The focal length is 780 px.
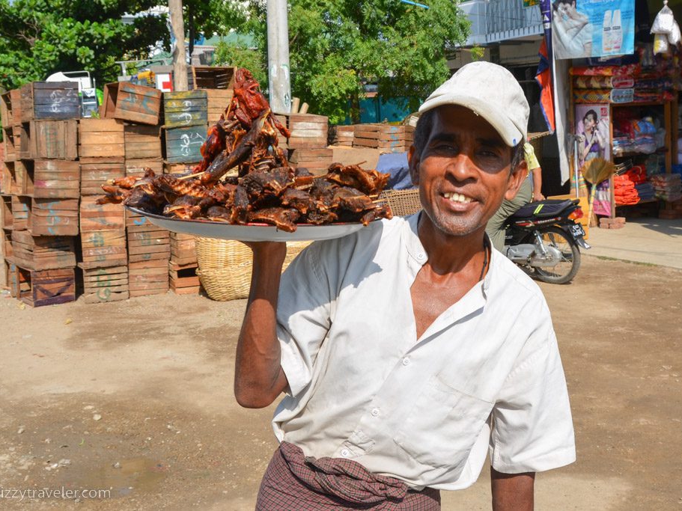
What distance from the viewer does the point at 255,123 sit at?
6.24 ft

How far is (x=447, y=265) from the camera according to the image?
1.93 metres

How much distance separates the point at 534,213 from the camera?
822 cm

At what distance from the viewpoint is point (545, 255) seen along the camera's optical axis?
8.43 metres

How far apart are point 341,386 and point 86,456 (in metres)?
3.31

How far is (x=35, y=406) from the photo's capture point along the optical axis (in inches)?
212

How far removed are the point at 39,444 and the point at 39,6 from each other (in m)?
12.6

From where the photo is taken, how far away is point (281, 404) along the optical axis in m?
1.96

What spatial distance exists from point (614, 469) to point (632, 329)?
2.82 meters

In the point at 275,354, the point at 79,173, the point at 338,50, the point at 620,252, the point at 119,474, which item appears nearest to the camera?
the point at 275,354

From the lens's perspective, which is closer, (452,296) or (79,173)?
(452,296)

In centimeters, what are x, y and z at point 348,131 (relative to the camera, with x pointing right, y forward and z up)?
(11, 1112, 176)

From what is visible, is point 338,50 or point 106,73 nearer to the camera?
point 338,50

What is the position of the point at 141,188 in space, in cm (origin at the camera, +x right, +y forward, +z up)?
(-47, 184, 16)

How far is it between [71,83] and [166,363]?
344cm

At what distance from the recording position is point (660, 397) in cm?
526

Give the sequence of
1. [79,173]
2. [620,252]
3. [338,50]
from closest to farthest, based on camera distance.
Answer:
1. [79,173]
2. [620,252]
3. [338,50]

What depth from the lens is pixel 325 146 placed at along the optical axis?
8720 millimetres

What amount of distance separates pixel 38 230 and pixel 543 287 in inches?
209

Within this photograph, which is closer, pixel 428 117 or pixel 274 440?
pixel 428 117

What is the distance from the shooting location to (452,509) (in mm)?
3923

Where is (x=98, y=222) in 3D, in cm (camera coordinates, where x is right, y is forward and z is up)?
(-250, 808, 34)

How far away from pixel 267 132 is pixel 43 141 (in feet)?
22.0
